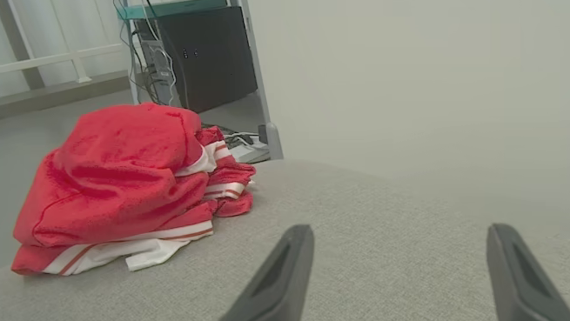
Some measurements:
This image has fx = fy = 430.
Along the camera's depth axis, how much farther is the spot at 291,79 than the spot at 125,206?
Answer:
28.0in
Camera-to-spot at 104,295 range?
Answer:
15.8in
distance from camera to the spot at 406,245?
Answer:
14.9in
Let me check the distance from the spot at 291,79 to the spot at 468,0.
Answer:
20.6in
